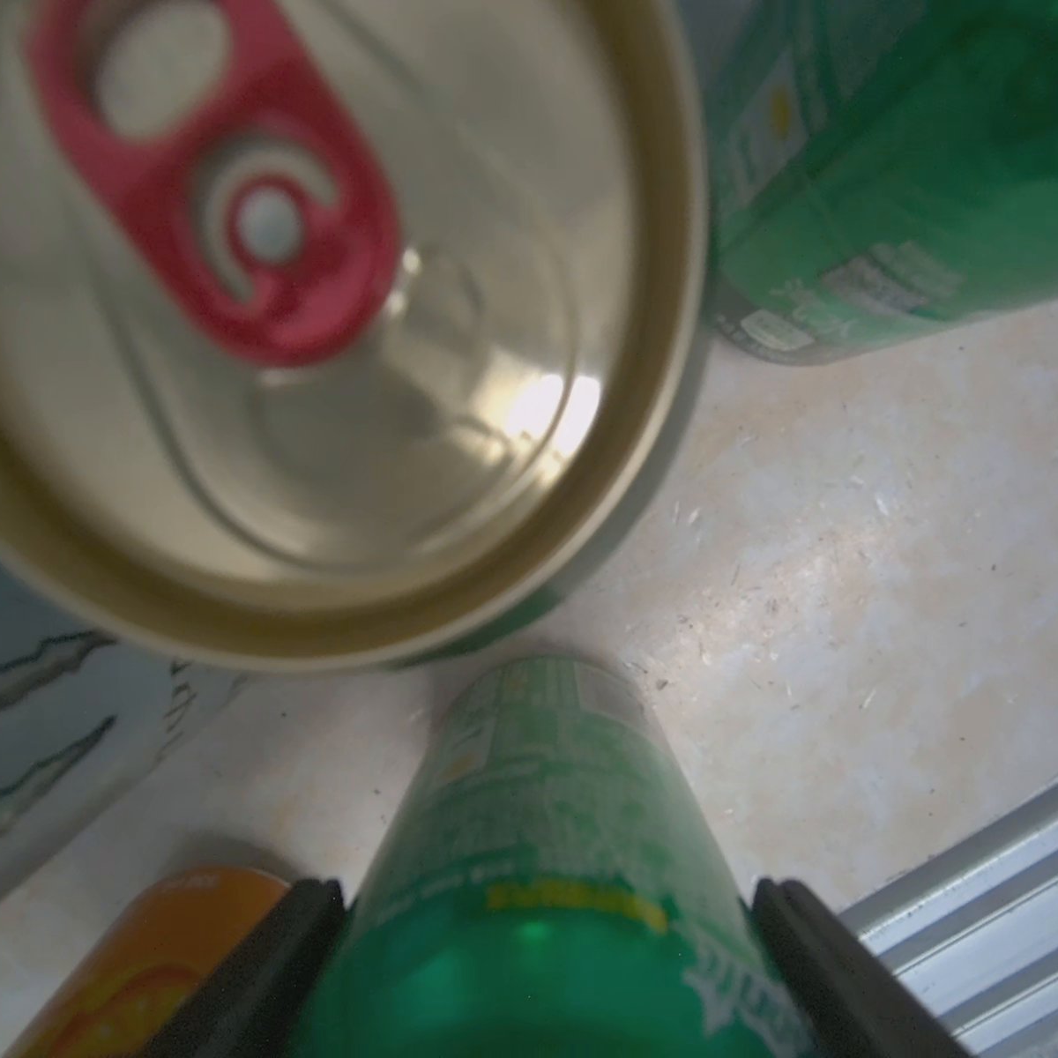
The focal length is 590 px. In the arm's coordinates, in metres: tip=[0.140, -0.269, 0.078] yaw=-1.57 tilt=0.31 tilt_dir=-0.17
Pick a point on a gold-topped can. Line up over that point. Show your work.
Gold-topped can: at (250, 320)
Where the gripper would land: (517, 713)
Offset right in the image ≈ -0.020 m
Offset up in the image ≈ 0.073 m
Image right, in the arm's axes = (cos(yaw), sin(yaw)) = (cos(-1.57), sin(-1.57)) = (0.001, -1.000)
Image up, in the arm's axes = (-sin(yaw), cos(yaw)) = (1.000, 0.001)
Move = offset right · image right + offset up · image up = -0.020 · (0.001, -1.000) + 0.073 · (1.000, 0.001) = (0.073, 0.020) m
Goal = tip + move = (0.140, -0.269) + (0.073, 0.020) = (0.213, -0.249) m
Length of the move = √(0.073² + 0.020²) = 0.076 m
Already lined up (within 0.02 m)? 0.076 ≥ 0.02, so no
